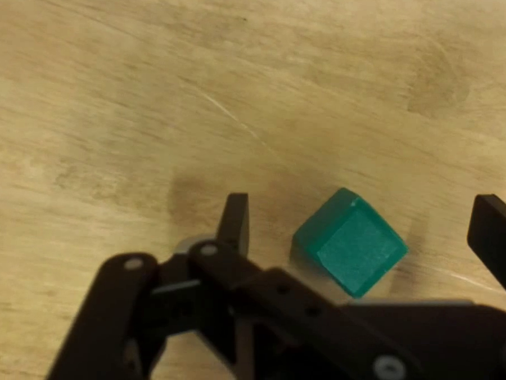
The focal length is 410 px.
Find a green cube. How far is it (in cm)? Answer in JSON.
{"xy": [356, 245], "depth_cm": 16.9}
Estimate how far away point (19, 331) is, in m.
0.175
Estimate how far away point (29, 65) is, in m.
0.164
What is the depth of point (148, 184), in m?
0.177
